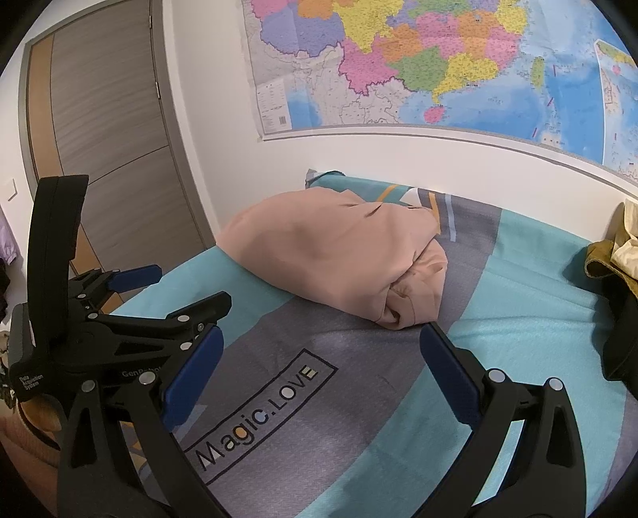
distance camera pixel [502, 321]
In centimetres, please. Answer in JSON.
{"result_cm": 19.3}

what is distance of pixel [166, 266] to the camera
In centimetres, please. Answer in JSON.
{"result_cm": 118.7}

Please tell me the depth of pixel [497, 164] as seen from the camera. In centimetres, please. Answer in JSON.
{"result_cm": 28.0}

